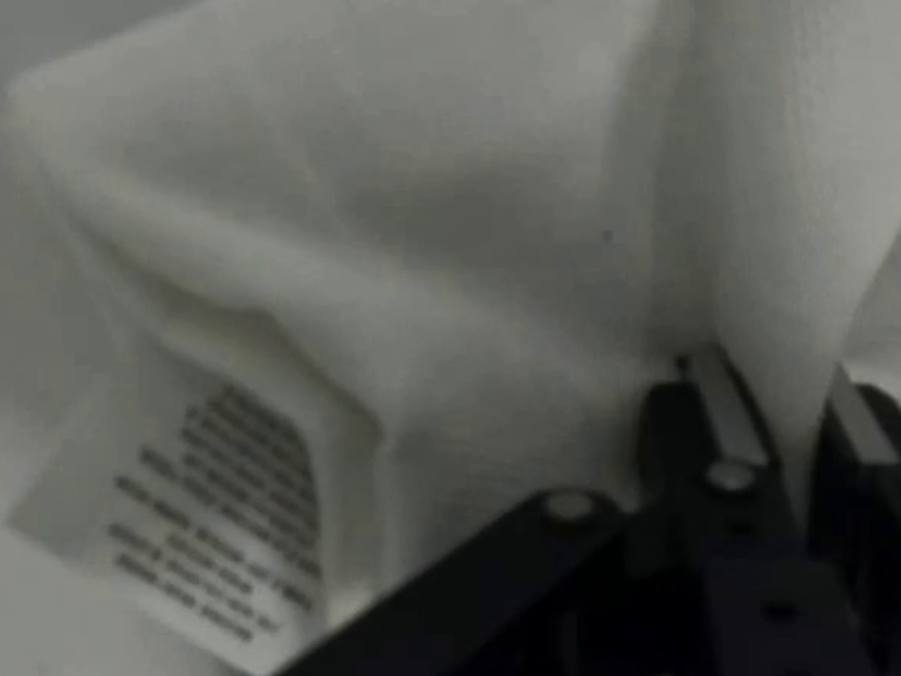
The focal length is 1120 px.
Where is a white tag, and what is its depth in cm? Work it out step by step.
Pixel: (167, 500)
Opposite edges: (69, 419), (320, 579)
Size in pixels = √((320 - 69)² + (579 - 419)²) = 298 px
Physical size ≈ 4.3 cm
Depth = focal length × physical size / size in pixels = 1120 × 4.3 / 298 = 16.2 cm
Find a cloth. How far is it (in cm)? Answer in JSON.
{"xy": [718, 95], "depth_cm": 15.2}
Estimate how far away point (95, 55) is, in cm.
14.7
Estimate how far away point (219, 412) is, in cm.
16.1
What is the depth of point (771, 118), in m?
0.146
